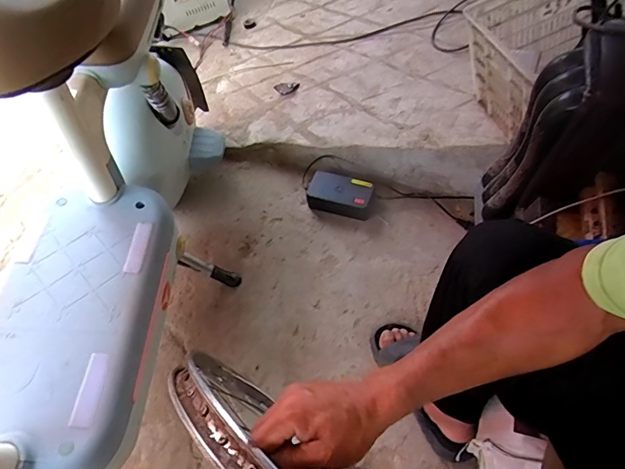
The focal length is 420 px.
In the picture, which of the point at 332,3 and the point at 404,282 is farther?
the point at 332,3

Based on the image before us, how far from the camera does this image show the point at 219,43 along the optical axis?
4.996 ft

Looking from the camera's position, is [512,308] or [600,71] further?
[600,71]

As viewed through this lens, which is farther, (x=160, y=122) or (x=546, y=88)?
(x=160, y=122)

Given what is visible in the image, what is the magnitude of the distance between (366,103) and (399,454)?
0.862 m

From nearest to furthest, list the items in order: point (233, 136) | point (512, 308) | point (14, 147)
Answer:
1. point (512, 308)
2. point (233, 136)
3. point (14, 147)

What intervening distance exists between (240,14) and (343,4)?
442 mm

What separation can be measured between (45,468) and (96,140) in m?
0.501

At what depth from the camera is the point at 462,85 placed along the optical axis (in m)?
1.069

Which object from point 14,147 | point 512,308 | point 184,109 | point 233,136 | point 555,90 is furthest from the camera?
point 14,147

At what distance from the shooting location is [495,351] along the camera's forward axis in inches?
14.76

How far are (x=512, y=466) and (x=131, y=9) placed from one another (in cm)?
91.5

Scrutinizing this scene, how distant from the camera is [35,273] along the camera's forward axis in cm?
70.4

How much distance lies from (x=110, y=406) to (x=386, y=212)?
0.737 meters

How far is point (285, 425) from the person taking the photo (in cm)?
36.6

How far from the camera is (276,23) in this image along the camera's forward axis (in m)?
1.546

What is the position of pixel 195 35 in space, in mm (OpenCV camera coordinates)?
(-433, -738, 1561)

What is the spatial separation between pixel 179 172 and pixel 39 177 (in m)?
0.612

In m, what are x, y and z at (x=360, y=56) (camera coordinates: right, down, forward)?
(0.140, -0.521, 1.238)

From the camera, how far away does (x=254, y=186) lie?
1148mm

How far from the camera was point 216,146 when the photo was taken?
103.1 cm

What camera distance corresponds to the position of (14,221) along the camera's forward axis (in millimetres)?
1207

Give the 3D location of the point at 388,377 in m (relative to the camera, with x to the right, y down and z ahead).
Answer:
(0.072, 0.135, 0.397)
